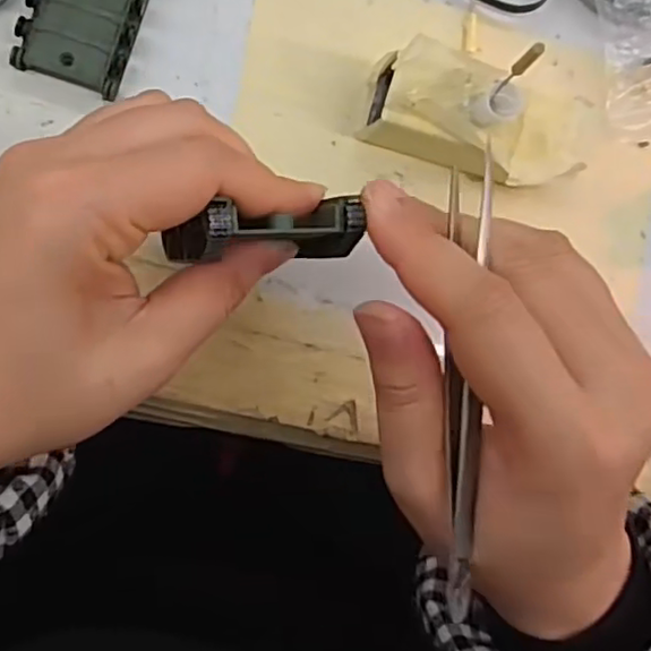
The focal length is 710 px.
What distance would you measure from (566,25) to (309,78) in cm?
12.1

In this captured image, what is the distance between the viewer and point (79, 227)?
0.512ft

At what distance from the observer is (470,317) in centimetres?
18.0

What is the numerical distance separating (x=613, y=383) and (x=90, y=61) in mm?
214

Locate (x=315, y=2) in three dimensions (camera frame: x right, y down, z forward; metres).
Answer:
(-0.005, -0.140, 0.294)

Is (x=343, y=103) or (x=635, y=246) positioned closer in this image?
(x=343, y=103)

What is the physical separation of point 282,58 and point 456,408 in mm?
174

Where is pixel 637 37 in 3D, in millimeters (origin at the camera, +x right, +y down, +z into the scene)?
(136, -128, 318)

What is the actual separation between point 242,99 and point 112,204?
144mm

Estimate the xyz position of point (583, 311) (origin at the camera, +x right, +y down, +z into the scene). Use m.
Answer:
(0.067, -0.005, 0.197)

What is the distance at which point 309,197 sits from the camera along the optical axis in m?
0.198

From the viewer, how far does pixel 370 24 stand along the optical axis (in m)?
0.299

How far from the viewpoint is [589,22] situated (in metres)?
0.319

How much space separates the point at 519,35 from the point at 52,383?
0.256 metres

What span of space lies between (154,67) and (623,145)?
0.211m

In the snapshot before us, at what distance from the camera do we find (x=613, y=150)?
1.079 feet

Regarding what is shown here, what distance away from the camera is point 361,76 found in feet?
0.981

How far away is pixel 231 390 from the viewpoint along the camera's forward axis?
28.8cm

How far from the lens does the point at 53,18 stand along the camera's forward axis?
254mm
